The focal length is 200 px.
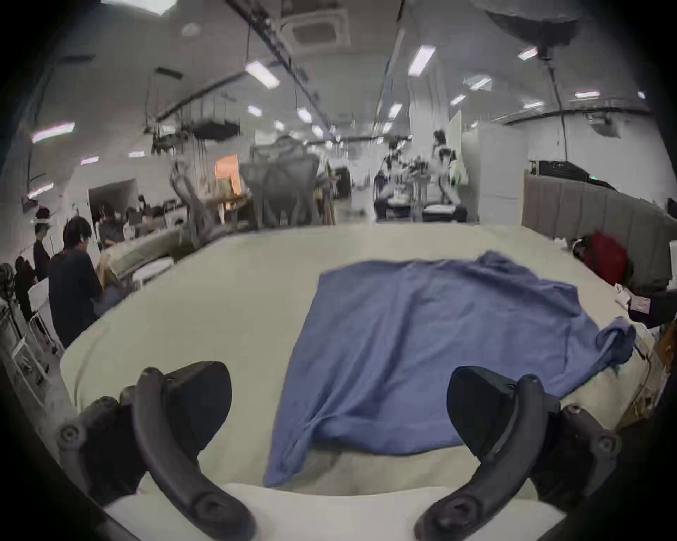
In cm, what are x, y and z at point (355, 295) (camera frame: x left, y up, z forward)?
(-3.5, -4.9, 40.4)

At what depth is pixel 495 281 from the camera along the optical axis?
0.377m

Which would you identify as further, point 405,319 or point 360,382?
point 405,319

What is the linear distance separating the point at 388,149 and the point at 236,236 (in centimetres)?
341.9

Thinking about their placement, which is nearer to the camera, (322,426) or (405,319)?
(322,426)

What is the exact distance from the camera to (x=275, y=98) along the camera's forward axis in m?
5.132

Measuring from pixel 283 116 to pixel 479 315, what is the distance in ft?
27.839

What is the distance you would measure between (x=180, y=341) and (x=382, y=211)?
3.758m

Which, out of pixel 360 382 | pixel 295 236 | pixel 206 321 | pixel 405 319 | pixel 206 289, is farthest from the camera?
pixel 295 236

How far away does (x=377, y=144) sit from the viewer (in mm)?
6359

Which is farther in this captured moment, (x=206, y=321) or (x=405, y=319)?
(x=206, y=321)

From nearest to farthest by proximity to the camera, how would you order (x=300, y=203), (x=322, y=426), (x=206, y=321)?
(x=322, y=426) → (x=206, y=321) → (x=300, y=203)

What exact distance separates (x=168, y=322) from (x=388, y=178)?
3.964 meters

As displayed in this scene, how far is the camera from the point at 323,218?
161.5 cm

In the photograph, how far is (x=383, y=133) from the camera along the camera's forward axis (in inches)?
242.70

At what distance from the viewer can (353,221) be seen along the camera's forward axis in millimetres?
3709

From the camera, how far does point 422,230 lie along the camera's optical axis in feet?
2.947

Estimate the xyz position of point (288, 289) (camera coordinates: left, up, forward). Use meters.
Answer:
(0.122, -0.045, 0.475)

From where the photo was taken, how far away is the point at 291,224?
1322 millimetres

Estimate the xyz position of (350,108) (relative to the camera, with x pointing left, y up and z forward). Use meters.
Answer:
(-0.422, 6.033, 5.855)

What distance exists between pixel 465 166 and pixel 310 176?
3338mm

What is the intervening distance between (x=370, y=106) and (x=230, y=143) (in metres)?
5.245

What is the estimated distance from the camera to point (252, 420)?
184 millimetres
